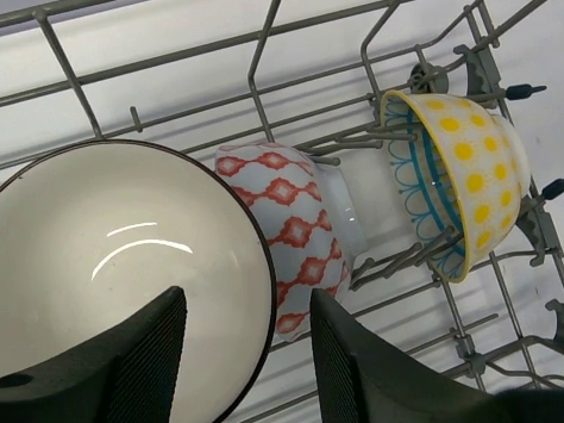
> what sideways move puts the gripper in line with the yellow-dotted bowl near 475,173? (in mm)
108 millimeters to the right
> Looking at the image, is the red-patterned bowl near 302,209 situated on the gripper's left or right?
Right
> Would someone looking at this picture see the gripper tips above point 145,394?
Yes
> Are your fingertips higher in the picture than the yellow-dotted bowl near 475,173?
No
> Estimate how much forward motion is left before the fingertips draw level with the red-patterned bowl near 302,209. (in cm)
7.2 centimeters
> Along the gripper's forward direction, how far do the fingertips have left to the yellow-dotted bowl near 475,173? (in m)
0.090 meters
